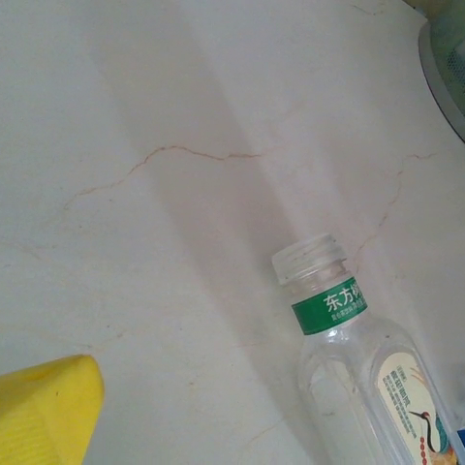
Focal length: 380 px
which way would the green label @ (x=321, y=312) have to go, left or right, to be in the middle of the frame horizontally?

left

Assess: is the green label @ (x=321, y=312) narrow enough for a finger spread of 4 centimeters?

yes

